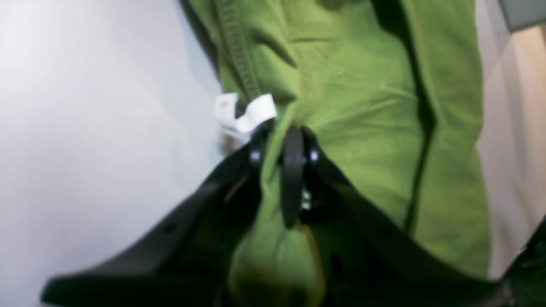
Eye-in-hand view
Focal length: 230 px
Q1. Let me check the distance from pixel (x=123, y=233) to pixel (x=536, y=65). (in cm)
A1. 53.4

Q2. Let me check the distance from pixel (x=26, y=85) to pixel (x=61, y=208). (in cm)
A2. 4.7

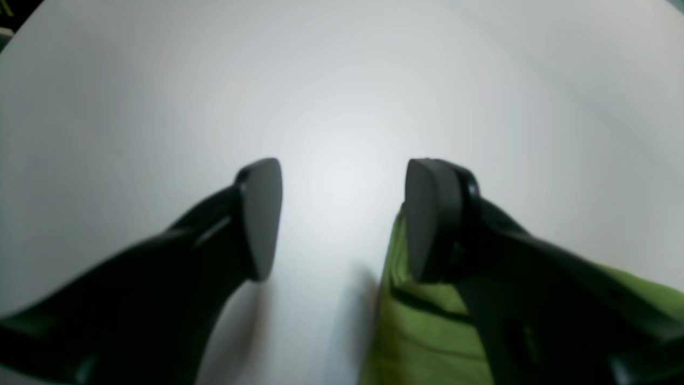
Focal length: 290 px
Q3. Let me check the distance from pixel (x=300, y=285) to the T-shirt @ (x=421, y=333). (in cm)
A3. 7.3

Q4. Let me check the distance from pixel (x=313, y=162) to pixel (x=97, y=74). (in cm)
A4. 17.4

